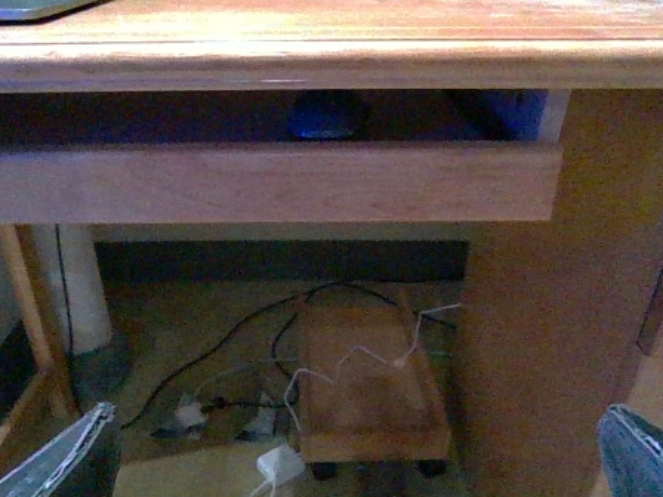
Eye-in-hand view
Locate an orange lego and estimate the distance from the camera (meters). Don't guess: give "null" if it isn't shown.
null
Which of pixel (79, 277) and pixel (391, 39) is the camera farther from?
pixel (79, 277)
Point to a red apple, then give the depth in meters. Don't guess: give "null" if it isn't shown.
null
Out of the low wooden trolley and pixel (546, 82), which one is the farther away? Don't guess: give "null" if it isn't shown.
the low wooden trolley
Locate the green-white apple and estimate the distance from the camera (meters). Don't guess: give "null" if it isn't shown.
null
